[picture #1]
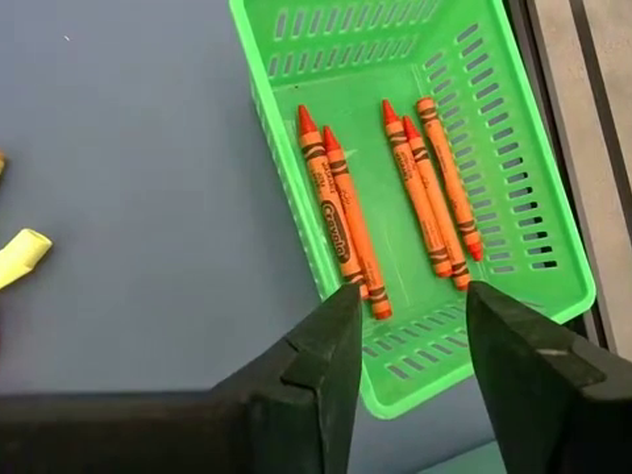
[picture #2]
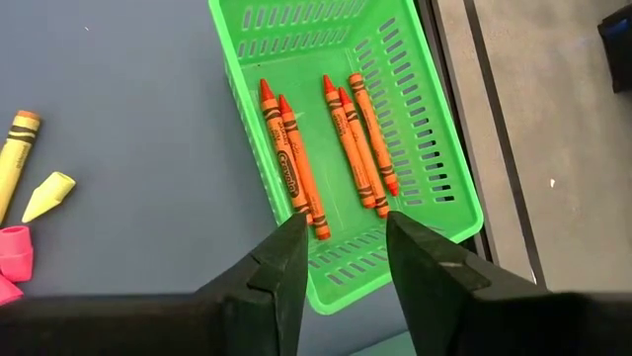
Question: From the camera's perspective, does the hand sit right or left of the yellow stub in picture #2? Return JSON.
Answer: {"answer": "right"}

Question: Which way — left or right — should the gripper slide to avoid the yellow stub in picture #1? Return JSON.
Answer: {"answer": "right"}

